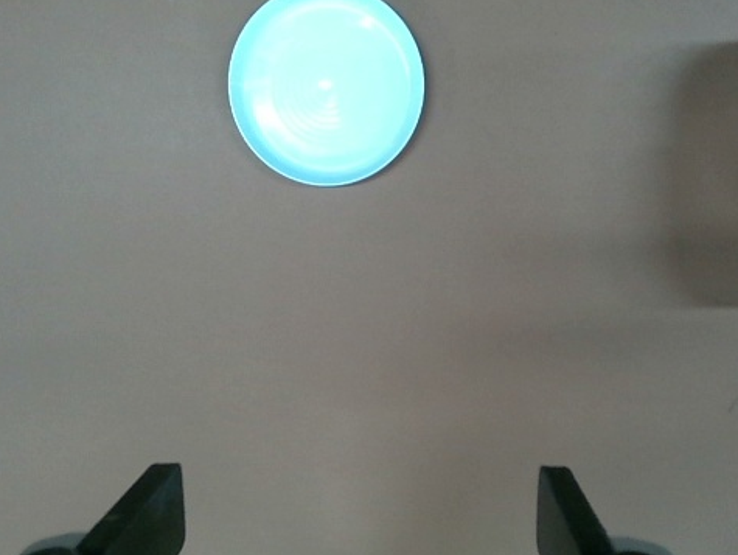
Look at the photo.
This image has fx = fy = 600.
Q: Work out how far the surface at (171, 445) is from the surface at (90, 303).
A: Approx. 17.3 cm.
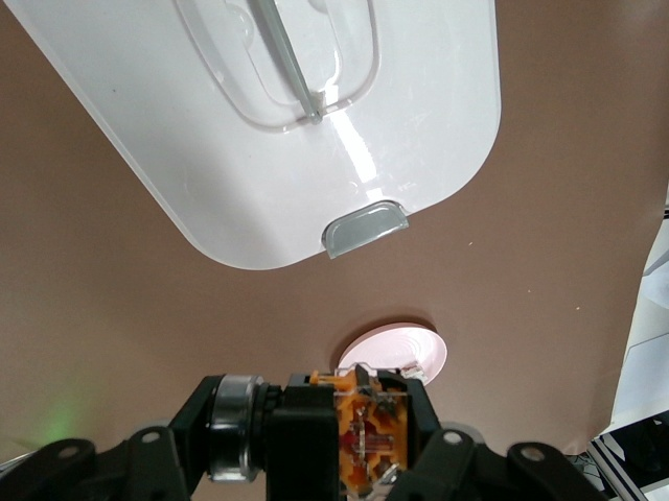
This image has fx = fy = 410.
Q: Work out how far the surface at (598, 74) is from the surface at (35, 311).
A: Approx. 69.0 cm.
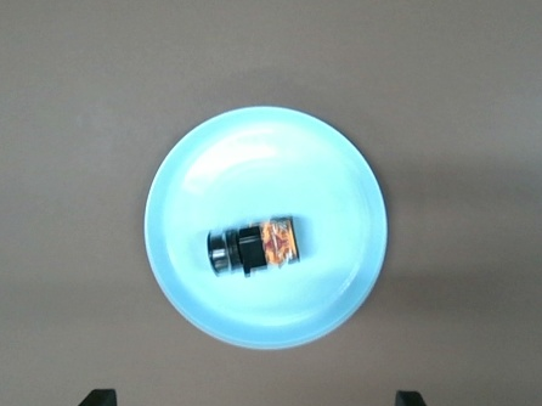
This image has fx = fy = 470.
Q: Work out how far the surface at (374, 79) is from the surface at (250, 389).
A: Approx. 27.0 cm.
